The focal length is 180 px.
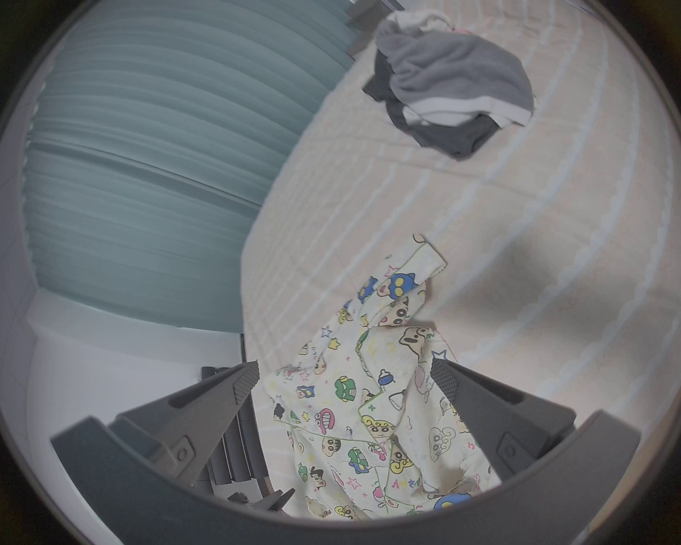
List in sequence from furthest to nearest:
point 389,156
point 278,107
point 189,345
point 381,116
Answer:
point 189,345 → point 278,107 → point 381,116 → point 389,156

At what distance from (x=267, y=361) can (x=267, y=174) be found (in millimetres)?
1203

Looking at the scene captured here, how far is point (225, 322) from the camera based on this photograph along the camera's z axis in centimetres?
193.3

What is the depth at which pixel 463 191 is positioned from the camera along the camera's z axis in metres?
0.21

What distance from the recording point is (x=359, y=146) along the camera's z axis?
1.362 feet

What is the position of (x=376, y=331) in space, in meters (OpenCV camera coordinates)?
(0.043, 0.070, 0.210)

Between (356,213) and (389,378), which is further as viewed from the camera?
(356,213)

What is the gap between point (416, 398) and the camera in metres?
0.17

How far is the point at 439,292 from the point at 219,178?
1.42 meters

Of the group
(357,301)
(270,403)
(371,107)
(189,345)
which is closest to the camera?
(357,301)

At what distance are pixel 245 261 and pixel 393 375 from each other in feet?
3.74

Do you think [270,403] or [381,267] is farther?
[270,403]

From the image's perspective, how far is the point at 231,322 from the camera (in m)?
1.99

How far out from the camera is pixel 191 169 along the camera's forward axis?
897 millimetres

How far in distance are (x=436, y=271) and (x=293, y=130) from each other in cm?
134.1

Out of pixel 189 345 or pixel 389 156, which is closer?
pixel 389 156

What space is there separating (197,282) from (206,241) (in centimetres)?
48.4

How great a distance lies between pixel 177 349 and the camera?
1.49 m

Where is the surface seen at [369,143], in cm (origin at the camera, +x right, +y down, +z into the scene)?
(7.1, -31.1, 38.4)

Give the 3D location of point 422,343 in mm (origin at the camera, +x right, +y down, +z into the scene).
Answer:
(90, 78, 183)

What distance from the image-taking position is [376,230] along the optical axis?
0.32m

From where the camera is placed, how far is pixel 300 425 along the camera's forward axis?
336 mm

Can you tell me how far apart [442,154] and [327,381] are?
0.45 meters
